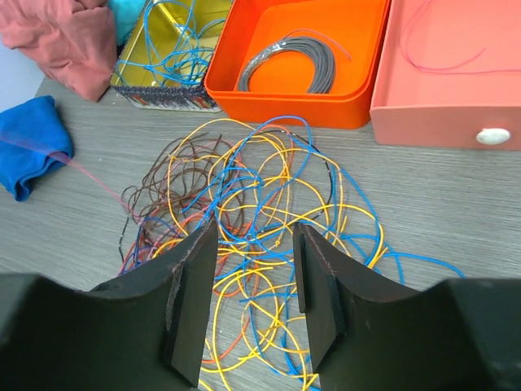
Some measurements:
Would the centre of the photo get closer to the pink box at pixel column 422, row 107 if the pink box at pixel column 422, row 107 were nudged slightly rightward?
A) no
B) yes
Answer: A
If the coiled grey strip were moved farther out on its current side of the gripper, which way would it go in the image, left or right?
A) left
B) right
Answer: B
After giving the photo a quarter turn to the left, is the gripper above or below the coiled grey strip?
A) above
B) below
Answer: B
